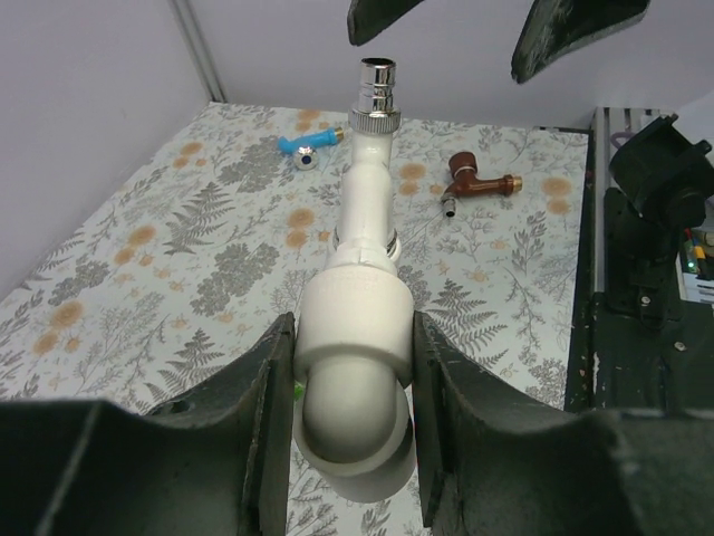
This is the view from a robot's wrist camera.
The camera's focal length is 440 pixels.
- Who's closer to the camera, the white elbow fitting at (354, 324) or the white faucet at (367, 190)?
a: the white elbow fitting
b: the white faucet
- a
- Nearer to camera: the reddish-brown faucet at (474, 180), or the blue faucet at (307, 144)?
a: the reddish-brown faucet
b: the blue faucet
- a
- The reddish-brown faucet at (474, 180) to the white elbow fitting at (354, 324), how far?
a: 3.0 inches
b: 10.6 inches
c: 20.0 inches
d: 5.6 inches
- c
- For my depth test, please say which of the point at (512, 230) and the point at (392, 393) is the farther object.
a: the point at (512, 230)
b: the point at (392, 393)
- a
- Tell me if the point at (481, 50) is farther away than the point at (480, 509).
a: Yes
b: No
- a
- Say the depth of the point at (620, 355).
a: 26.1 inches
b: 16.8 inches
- b
